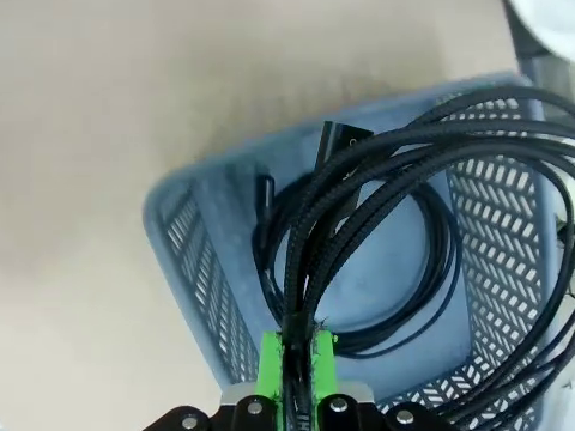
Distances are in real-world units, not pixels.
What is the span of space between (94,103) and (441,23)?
27.9 centimetres

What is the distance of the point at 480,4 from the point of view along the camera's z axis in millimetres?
315

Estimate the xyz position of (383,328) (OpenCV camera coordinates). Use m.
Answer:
(0.086, 0.101, 0.371)

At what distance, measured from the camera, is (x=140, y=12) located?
281 millimetres

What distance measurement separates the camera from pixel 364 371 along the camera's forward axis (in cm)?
38.7

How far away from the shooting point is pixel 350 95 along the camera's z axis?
1.057 feet

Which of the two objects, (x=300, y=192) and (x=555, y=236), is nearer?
(x=555, y=236)

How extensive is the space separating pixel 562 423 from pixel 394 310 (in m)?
1.836

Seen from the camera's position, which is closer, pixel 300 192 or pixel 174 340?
pixel 300 192

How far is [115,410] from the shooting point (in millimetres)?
362

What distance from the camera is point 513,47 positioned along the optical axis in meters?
0.331

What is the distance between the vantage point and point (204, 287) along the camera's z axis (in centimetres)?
25.1

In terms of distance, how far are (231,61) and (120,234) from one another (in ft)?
0.512

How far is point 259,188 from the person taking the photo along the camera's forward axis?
32.1 centimetres

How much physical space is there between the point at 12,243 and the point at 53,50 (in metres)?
0.158

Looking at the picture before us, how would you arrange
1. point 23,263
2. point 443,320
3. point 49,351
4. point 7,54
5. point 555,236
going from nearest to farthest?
point 555,236
point 7,54
point 23,263
point 49,351
point 443,320

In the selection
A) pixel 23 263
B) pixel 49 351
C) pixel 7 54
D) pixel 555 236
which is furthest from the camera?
pixel 49 351

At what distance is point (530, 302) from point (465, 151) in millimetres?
214

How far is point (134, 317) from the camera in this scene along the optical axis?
342 millimetres

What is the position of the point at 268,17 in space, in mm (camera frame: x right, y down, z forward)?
(-14, -146, 297)

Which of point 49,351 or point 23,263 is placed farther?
point 49,351

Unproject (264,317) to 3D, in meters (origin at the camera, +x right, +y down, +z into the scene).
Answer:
(-0.020, 0.085, 0.355)

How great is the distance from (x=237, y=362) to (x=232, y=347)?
0.010 meters
